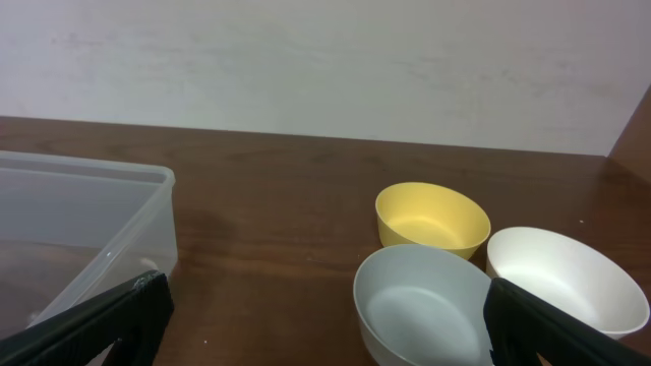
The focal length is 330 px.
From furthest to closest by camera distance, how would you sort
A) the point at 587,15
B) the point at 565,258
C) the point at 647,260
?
the point at 587,15
the point at 647,260
the point at 565,258

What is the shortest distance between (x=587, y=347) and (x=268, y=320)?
0.842ft

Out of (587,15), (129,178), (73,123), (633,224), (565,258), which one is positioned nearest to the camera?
(129,178)

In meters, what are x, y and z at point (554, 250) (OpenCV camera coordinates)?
(0.235, 0.070, 0.330)

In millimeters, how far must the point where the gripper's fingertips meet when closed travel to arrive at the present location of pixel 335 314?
213

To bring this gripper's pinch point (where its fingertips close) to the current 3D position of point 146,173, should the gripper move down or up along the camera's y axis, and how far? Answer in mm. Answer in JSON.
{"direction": "up", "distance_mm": 42}

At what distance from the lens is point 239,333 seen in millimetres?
269

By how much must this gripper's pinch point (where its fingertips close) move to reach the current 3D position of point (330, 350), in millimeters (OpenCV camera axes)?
(6, 100, 167)

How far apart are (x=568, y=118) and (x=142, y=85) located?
760 mm

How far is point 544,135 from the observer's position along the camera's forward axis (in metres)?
0.614

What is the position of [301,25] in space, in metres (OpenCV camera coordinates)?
(-0.033, -0.245, 0.518)

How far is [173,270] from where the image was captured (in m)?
0.321

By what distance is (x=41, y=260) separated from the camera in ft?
1.043

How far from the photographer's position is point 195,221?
15.23 inches

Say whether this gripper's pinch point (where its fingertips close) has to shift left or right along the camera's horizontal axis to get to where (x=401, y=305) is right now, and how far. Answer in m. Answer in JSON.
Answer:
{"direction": "right", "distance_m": 0.072}

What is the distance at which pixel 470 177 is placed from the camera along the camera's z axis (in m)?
0.522

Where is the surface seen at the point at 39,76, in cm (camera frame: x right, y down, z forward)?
(-48.5, -18.0, 56.0)

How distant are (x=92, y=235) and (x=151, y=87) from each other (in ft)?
1.080

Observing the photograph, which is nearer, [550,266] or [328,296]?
[328,296]

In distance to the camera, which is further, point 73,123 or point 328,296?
point 73,123

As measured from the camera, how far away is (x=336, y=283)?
1.056 feet

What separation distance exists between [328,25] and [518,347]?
525 mm

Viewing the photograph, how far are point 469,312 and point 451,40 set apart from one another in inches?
16.94

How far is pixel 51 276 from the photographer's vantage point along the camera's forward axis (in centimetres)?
30.3

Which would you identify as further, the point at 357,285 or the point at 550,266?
the point at 550,266

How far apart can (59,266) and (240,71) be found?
374 millimetres

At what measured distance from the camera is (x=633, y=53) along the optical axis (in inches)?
21.39
